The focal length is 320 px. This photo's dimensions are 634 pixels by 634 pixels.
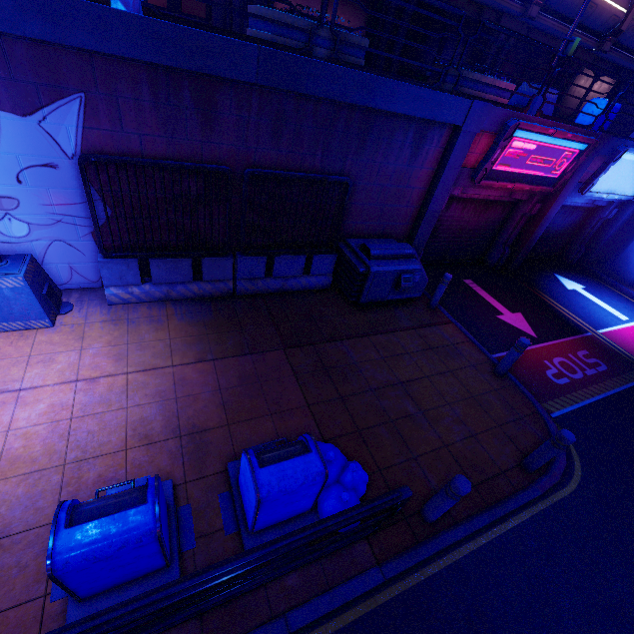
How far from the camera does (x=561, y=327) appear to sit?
9974 millimetres

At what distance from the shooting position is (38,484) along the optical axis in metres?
3.96

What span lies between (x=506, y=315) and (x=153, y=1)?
14.5m

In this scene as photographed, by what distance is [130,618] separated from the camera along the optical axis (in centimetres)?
240

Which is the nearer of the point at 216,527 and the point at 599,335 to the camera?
the point at 216,527

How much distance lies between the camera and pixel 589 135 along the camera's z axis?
30.1ft

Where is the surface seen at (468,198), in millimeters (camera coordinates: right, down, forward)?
(4771, -3737, 10049)

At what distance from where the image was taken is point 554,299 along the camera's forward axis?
11459mm

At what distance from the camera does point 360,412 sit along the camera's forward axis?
576 centimetres

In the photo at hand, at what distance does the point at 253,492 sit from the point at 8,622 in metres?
2.54

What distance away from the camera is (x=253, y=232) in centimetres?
740

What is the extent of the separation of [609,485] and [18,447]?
9.58 meters

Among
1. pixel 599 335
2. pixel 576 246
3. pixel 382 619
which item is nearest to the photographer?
pixel 382 619

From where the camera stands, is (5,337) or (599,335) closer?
(5,337)

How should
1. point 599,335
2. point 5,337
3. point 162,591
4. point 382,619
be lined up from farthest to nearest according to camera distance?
point 599,335 → point 5,337 → point 382,619 → point 162,591

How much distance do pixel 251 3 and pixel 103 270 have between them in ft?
29.4

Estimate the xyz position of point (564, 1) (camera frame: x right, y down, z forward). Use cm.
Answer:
(909, -1158, 1172)

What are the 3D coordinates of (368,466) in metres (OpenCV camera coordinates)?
(0.81, 2.35, 5.01)

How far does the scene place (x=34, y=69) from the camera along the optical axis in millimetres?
4480

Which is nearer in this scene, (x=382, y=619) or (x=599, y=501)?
(x=382, y=619)

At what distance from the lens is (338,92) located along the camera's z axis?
592cm

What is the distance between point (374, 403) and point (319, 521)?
9.97 ft

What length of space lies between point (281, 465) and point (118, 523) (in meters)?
1.56
